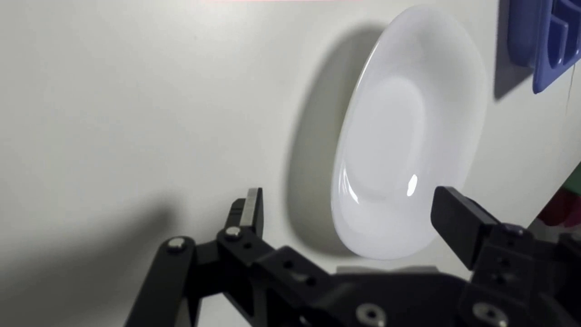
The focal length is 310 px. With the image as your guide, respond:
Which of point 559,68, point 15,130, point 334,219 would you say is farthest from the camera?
point 559,68

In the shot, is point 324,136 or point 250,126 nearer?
point 250,126

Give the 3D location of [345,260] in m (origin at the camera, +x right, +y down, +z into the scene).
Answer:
(0.058, 0.095, 0.302)

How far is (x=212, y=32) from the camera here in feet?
0.576

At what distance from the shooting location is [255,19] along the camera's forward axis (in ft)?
0.620

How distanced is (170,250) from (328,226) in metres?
0.189

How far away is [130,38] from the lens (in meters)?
0.153

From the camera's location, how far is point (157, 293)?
85mm

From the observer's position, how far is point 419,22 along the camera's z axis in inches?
9.63

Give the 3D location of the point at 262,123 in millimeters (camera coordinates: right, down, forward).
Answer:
(-16, -27, 209)

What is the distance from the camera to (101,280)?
17.2 centimetres

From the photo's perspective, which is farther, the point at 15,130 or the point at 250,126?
the point at 250,126

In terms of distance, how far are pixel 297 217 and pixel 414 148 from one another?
158 mm

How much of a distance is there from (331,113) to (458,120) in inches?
5.98

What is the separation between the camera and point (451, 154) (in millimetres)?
320

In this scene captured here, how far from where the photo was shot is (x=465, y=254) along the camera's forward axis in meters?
0.133

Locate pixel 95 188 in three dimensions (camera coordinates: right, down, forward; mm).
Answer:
(-98, 13, 160)

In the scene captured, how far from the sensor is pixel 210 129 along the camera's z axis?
18.9 cm

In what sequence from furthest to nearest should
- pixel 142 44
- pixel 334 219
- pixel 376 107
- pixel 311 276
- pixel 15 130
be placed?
pixel 376 107 > pixel 334 219 > pixel 142 44 > pixel 15 130 > pixel 311 276

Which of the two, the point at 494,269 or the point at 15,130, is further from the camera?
the point at 15,130

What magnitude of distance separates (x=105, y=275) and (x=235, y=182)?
0.090 metres

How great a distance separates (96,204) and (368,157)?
215mm

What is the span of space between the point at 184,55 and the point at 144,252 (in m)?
0.115
